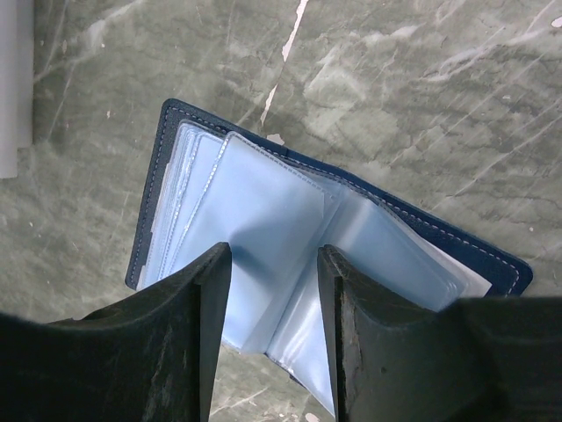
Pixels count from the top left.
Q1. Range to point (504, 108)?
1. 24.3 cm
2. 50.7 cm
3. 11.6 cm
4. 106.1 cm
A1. 3

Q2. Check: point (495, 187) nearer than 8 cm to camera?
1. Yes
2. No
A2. 2

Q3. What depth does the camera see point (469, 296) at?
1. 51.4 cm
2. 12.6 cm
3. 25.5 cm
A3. 2

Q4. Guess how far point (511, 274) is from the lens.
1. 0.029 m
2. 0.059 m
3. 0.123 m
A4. 3

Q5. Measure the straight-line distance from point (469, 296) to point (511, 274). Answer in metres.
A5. 0.016 m

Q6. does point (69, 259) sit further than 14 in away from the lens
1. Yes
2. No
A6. 2

